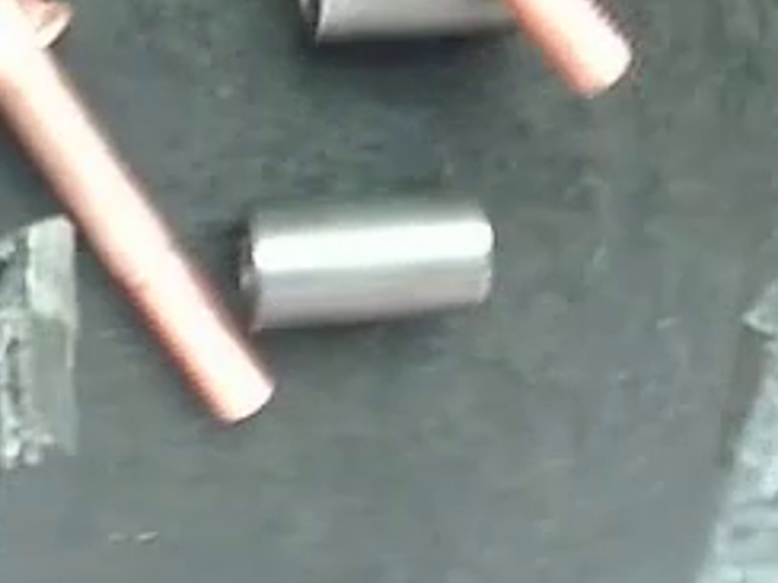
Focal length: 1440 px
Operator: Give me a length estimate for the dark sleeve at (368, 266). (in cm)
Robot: 4
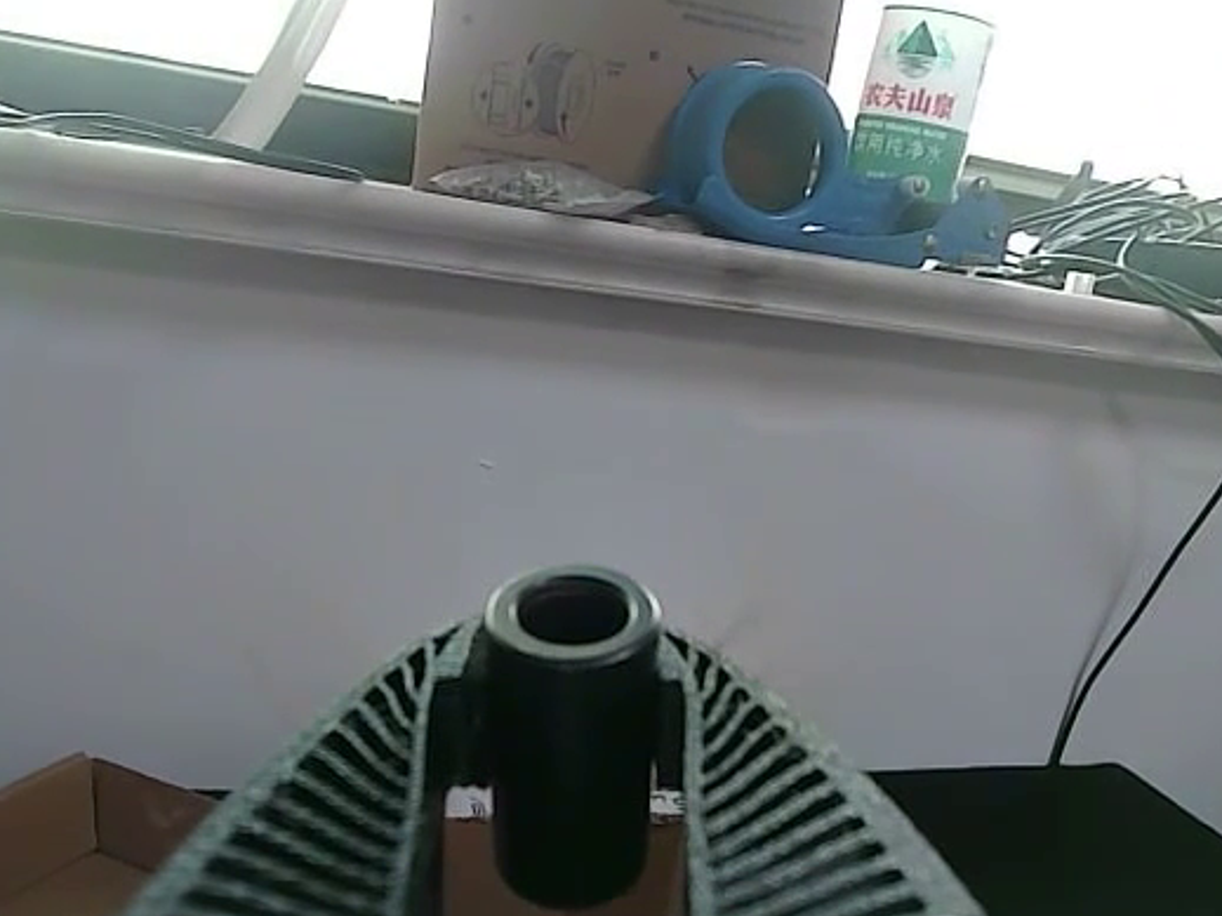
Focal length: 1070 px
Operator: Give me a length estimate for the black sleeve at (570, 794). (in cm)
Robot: 4
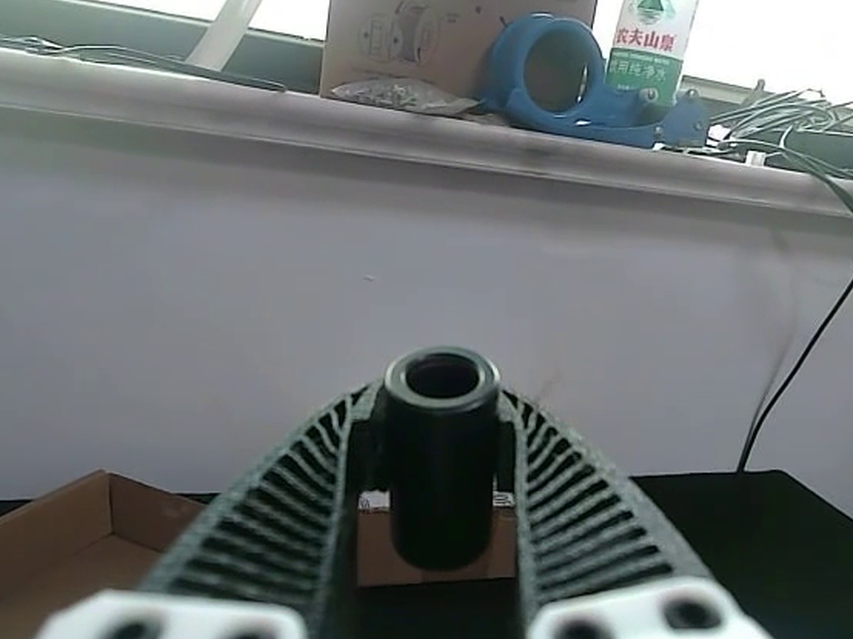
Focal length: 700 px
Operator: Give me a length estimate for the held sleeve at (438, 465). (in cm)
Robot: 4
